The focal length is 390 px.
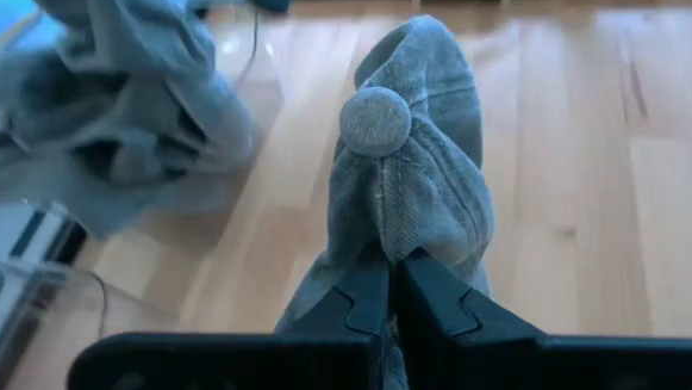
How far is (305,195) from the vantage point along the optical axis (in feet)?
1.264

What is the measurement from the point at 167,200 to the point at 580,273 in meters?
0.334

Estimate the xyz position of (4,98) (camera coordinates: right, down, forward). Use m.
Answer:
(-0.245, -0.069, 0.279)

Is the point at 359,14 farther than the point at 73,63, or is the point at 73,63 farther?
the point at 359,14

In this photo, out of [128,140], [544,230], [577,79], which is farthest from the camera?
[577,79]

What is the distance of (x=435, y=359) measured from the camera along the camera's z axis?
66 millimetres

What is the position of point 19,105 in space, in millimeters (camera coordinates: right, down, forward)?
(-233, -64, 277)

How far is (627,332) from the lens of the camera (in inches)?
10.68

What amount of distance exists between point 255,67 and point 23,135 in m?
0.275

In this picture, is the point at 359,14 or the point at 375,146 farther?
the point at 359,14

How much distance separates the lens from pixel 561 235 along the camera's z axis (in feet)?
1.024

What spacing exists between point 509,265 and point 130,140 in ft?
0.980

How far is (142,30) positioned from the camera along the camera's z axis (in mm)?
267

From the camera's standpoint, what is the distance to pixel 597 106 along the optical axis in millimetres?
361

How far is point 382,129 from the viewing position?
103 mm

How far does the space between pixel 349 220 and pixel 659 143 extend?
358 mm

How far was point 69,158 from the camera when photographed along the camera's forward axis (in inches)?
10.27

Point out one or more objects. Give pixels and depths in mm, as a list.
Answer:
- grey hat [413, 171]: 104 mm
